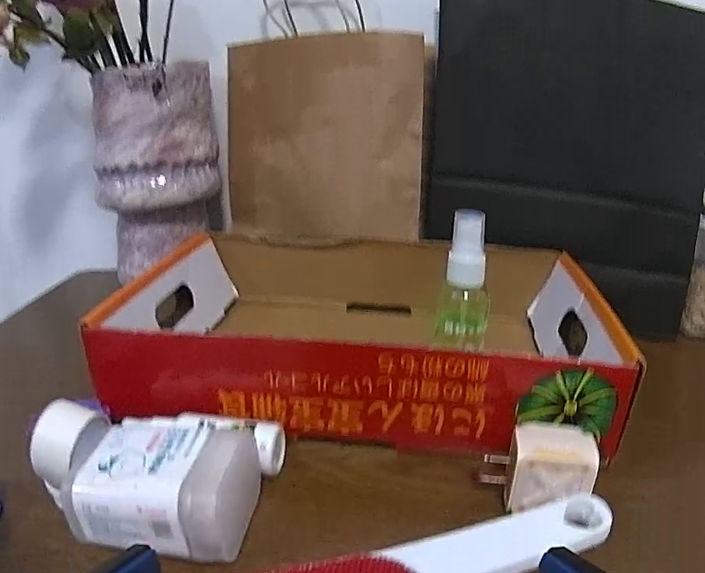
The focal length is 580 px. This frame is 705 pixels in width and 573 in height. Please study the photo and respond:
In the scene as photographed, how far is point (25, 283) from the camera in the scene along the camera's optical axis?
757mm

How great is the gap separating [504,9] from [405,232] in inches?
9.38

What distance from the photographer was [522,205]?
1.668ft

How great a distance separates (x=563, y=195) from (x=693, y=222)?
0.131m

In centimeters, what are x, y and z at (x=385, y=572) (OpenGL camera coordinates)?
(1.3, -11.0, -20.4)

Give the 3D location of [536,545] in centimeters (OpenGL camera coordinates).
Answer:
(8.3, -11.1, -22.7)

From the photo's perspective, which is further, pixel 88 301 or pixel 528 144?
pixel 88 301

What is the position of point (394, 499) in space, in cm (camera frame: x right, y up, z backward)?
(2.2, -11.2, -29.0)

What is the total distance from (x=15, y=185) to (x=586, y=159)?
2.335 feet

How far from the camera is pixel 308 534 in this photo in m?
0.263

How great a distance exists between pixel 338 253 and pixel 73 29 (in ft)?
1.204

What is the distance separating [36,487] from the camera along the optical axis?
289mm

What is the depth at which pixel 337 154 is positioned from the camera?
562mm

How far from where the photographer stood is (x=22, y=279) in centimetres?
75.6

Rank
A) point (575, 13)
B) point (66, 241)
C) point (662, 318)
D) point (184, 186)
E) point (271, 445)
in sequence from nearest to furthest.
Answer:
point (271, 445)
point (575, 13)
point (662, 318)
point (184, 186)
point (66, 241)

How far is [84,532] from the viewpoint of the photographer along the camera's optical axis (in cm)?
23.6

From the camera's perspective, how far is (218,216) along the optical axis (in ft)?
2.204

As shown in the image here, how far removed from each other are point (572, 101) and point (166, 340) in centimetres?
39.4

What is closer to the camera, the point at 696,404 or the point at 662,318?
the point at 696,404

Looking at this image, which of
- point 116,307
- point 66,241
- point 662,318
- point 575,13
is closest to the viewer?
point 116,307

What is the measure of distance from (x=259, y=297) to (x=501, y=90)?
0.299m

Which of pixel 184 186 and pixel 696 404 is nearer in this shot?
pixel 696 404

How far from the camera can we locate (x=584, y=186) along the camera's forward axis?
1.620 feet
